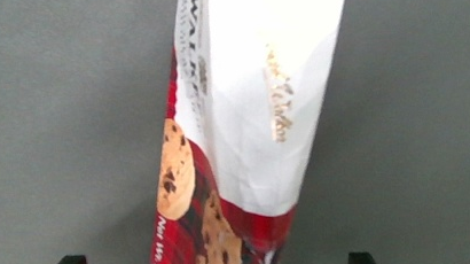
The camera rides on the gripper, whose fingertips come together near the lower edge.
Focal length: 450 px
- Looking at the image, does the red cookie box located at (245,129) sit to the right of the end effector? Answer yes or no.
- Yes
